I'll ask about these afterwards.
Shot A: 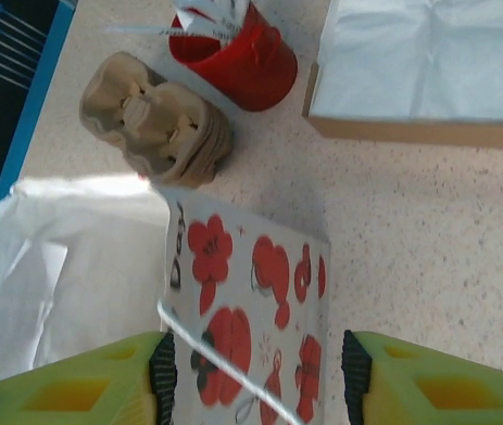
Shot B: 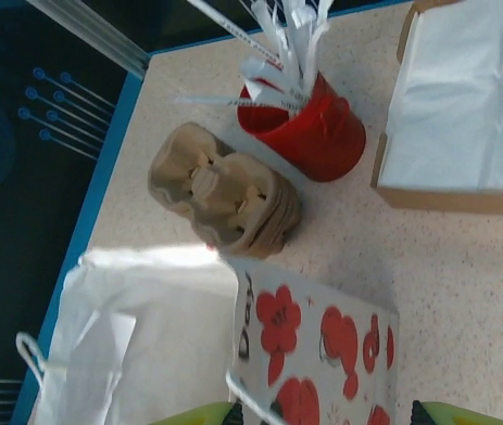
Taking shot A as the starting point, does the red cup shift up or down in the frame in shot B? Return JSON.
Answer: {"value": "down"}
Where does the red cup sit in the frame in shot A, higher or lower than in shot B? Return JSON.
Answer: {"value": "higher"}
